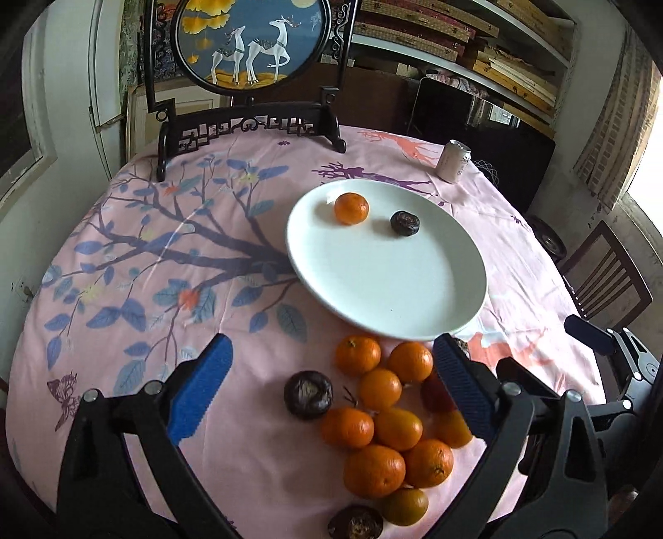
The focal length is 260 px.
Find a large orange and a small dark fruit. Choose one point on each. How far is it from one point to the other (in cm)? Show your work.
Large orange: pixel (373, 472), depth ~ 12.5 cm
Small dark fruit: pixel (404, 223), depth ~ 32.5 cm
Difference across the image ~ 20.3 cm
Depth difference = 32.5 - 12.5 = 20.0 cm
Total distance = sqrt(difference across the image**2 + depth difference**2) = sqrt(20.3**2 + 20.0**2) = 28.5 cm
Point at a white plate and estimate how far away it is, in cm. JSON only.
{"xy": [417, 287], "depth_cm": 28.2}
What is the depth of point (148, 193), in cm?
33.6
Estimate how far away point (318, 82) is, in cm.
93.1
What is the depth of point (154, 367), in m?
0.174
